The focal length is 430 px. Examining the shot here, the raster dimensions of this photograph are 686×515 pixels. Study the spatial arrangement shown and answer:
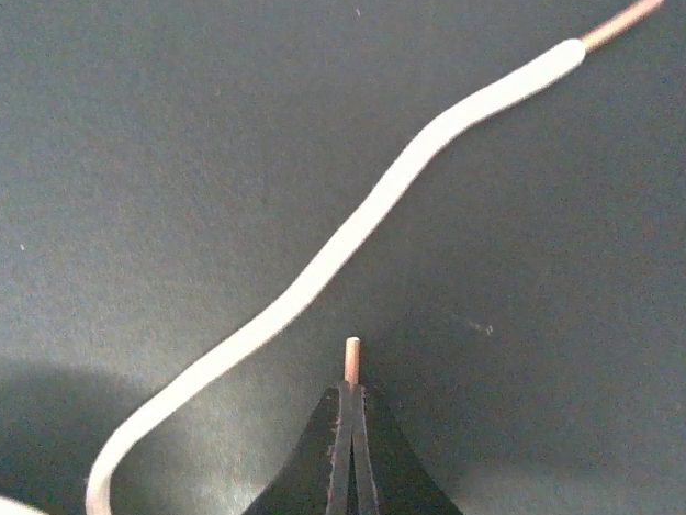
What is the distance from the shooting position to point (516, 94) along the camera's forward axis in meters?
0.092

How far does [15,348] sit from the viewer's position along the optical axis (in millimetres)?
102

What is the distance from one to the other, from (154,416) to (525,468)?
0.283ft

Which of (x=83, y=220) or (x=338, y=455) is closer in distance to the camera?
(x=338, y=455)

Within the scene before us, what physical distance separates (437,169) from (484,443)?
0.204ft

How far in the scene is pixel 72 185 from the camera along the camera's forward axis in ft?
0.326

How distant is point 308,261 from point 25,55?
0.082m

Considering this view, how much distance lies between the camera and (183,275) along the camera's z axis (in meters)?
0.099

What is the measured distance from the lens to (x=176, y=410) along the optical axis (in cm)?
10.0

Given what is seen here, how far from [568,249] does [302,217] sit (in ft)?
0.193

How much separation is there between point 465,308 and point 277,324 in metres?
0.042

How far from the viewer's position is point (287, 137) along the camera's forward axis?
3.78 inches

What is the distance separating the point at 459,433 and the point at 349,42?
0.297 feet

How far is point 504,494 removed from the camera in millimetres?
97

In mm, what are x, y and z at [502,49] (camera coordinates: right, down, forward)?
(34, -45, 93)

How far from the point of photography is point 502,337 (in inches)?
3.75

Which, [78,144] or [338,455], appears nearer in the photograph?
[338,455]

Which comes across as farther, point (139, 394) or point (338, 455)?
point (139, 394)

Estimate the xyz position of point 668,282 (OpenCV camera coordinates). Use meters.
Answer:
(0.071, 0.005, 0.093)

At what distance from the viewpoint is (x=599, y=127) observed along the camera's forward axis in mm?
92

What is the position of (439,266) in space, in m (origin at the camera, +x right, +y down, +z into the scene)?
(0.021, 0.002, 0.095)
